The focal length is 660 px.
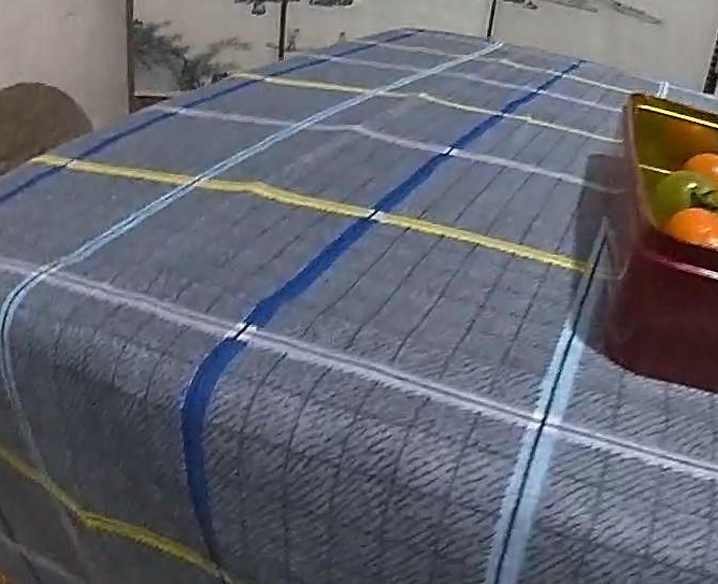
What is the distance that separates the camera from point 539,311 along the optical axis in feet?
0.799

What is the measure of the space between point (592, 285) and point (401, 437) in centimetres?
12.4

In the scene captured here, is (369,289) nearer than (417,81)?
Yes

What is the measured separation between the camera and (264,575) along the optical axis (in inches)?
8.40

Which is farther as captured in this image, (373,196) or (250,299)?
(373,196)

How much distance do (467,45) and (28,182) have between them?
1.826 ft

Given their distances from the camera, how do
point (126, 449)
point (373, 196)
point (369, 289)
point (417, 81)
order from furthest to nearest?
point (417, 81) > point (373, 196) > point (369, 289) > point (126, 449)

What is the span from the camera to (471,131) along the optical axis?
442 mm

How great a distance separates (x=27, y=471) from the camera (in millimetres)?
281

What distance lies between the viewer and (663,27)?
1009 mm

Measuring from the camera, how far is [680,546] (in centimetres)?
15.0

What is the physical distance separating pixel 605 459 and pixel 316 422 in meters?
0.085

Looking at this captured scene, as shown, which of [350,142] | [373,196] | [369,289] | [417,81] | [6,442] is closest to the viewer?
[369,289]

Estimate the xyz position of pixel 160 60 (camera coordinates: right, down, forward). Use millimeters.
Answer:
(-579, -658, 1737)

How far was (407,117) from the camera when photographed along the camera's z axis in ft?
1.513

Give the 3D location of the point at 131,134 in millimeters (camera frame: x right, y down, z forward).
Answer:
(-159, -111, 429)

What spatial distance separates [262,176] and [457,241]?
4.80 inches

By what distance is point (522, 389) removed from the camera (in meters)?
0.202

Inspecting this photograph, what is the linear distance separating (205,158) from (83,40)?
5.134 feet

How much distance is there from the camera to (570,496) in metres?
0.165

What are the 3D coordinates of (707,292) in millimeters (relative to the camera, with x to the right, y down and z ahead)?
(110, -3, 191)

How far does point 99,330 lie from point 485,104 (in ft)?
1.235

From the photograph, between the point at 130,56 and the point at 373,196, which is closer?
the point at 373,196
